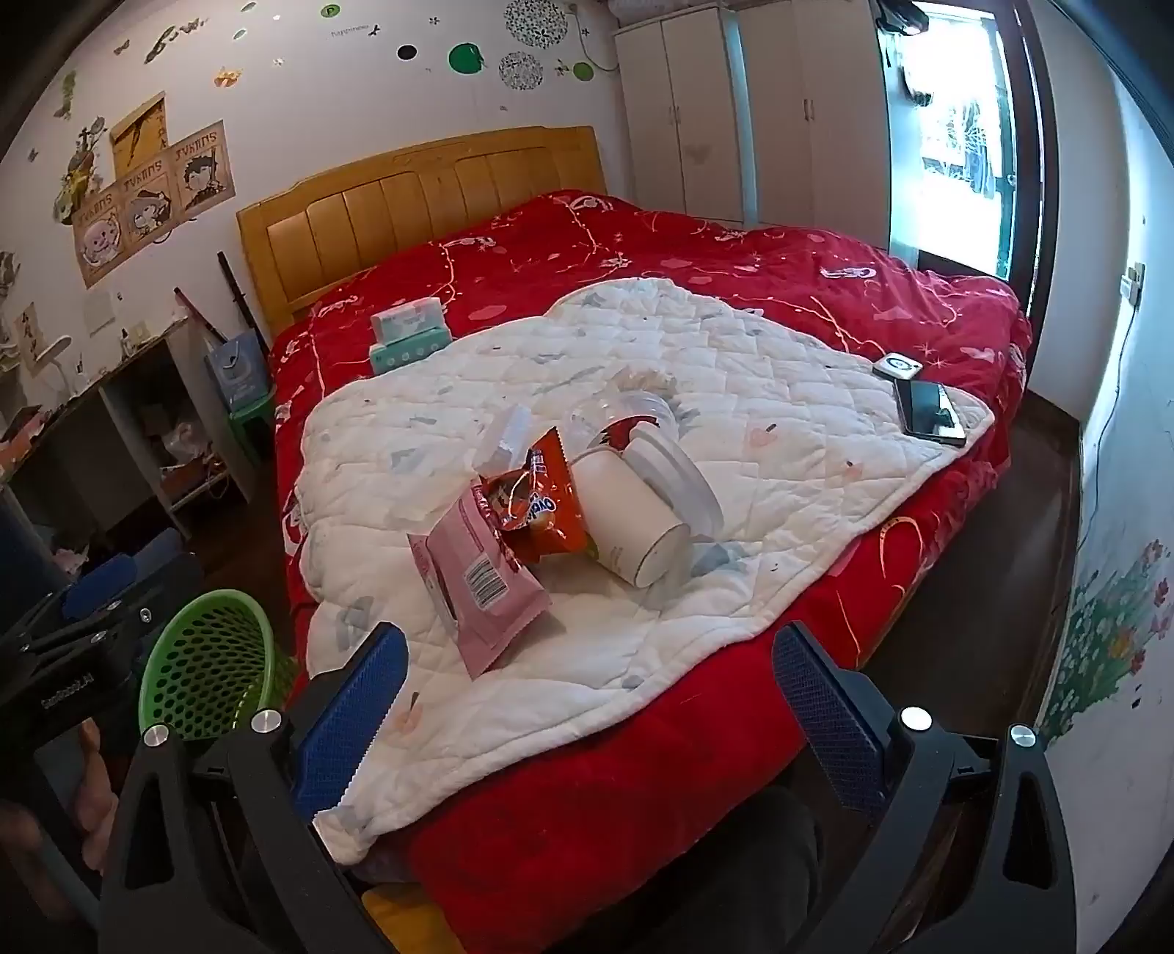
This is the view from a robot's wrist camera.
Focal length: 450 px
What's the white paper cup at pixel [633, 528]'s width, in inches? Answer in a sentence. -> Side to side, the width of the white paper cup at pixel [633, 528] is about 2.0 inches.
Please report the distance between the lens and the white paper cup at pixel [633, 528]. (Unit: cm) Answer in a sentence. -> Seen from the camera, the white paper cup at pixel [633, 528] lies at a depth of 27.6 centimeters.
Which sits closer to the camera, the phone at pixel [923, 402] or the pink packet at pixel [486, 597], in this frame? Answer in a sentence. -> The phone at pixel [923, 402] and the pink packet at pixel [486, 597] differ in depth, and the closer of them is the pink packet.
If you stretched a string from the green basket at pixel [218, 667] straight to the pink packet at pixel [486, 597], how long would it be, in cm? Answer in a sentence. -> Between the green basket at pixel [218, 667] and the pink packet at pixel [486, 597], the distance is 56.7 centimeters.
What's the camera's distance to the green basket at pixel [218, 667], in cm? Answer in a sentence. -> The depth of the green basket at pixel [218, 667] is 47.3 centimeters.
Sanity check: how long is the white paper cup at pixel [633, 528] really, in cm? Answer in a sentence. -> The span of the white paper cup at pixel [633, 528] along its longest direction is 9.2 centimeters.
